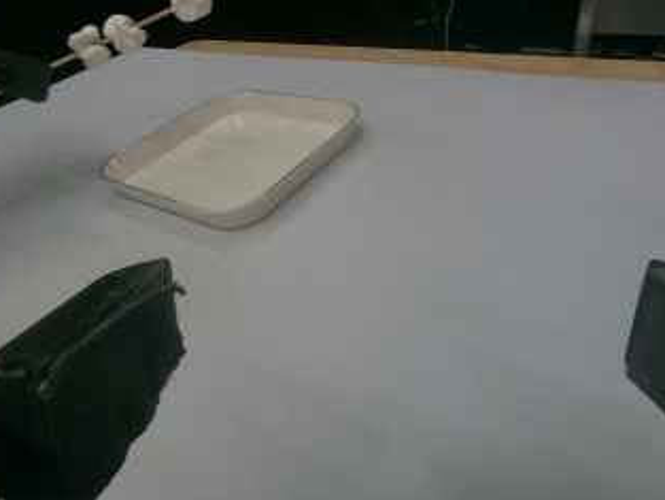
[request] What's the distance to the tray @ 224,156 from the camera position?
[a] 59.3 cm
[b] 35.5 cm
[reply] [b] 35.5 cm
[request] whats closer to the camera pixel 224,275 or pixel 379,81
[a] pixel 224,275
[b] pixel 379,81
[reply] [a] pixel 224,275
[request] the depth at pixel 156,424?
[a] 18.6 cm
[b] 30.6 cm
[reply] [a] 18.6 cm
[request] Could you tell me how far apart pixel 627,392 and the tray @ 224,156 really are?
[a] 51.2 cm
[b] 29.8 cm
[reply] [b] 29.8 cm
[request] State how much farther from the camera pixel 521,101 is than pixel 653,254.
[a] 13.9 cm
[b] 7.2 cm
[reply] [a] 13.9 cm
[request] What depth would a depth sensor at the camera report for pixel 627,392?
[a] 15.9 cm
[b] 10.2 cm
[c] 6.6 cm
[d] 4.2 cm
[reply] [a] 15.9 cm
